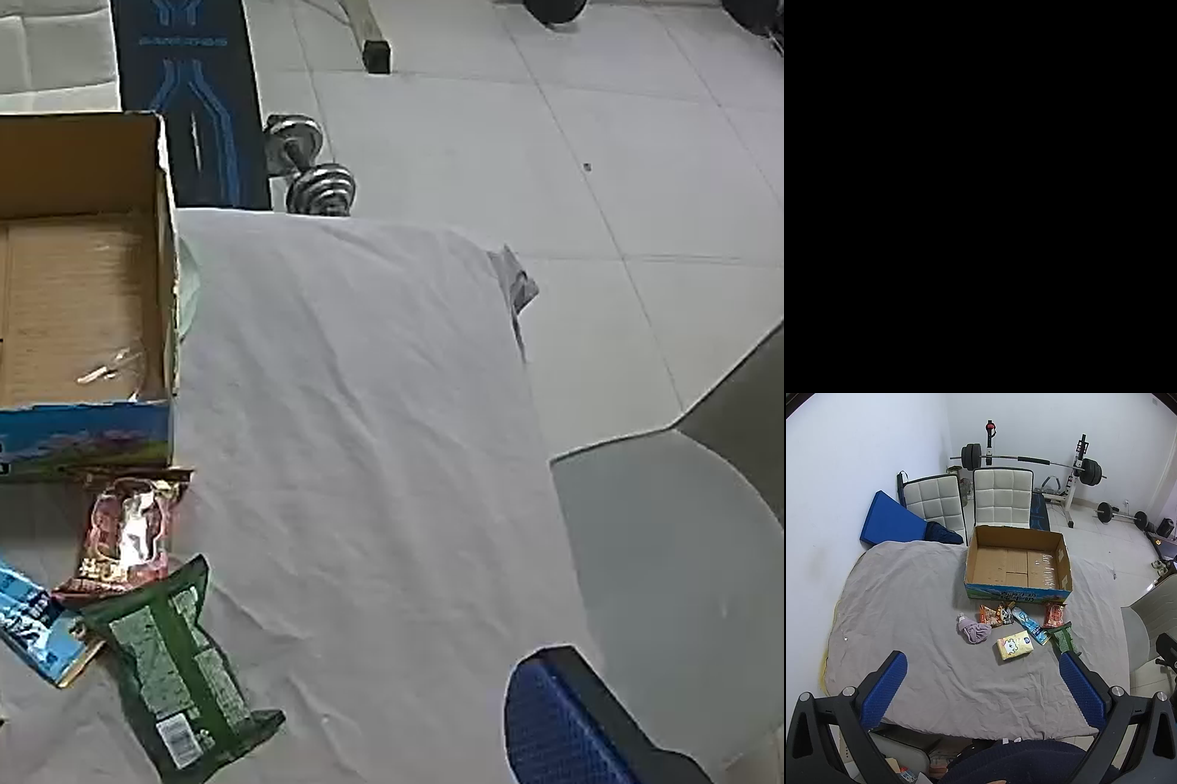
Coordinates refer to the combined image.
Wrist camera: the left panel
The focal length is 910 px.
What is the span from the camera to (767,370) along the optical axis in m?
1.075

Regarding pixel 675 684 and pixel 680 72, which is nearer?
pixel 675 684

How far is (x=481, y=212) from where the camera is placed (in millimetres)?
1988

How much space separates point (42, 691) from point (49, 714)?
0.049 feet

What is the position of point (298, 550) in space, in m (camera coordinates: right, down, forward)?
(-0.061, 0.105, 0.598)

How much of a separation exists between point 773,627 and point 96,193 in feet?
2.975

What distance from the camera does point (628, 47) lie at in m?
2.593

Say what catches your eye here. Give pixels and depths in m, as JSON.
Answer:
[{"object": "green packet", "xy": [186, 683], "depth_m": 0.521}, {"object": "red snack bag", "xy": [129, 536], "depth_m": 0.564}, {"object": "blue packet", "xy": [9, 595], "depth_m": 0.524}]

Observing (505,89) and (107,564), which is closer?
(107,564)

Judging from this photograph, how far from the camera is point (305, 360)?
686mm

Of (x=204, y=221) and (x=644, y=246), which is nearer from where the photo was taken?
(x=204, y=221)

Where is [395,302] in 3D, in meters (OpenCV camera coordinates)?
(0.004, -0.072, 0.745)

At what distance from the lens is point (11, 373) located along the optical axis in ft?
2.004

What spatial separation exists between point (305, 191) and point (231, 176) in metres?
0.170

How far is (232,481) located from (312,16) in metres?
1.995

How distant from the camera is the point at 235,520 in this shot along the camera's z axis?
1.958 feet

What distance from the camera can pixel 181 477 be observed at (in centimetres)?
59.9

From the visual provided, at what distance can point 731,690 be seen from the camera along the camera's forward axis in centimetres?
96.8
